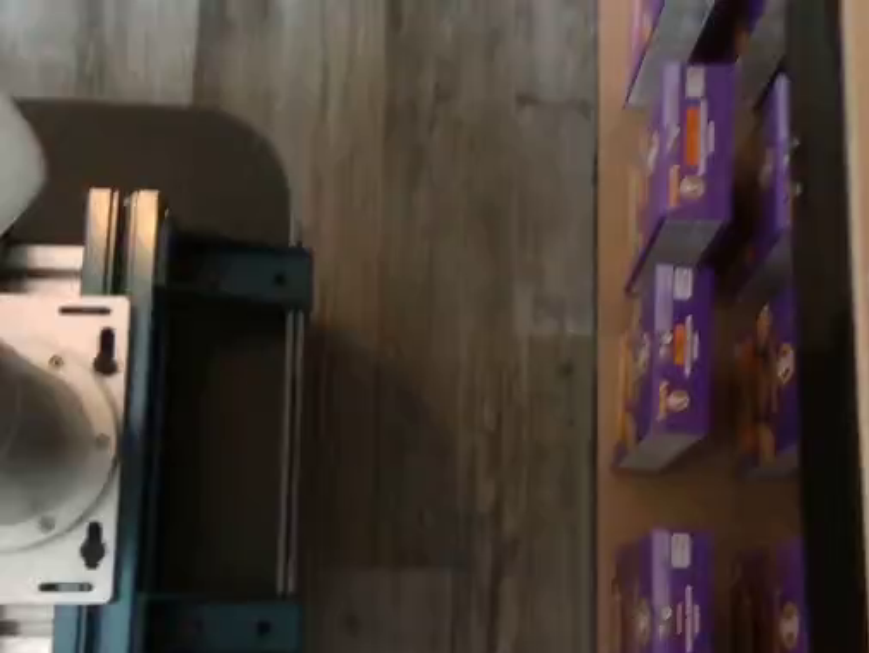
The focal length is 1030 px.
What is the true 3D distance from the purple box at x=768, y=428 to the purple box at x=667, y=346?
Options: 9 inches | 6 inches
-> 6 inches
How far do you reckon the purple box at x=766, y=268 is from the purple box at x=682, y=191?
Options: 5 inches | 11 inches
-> 5 inches
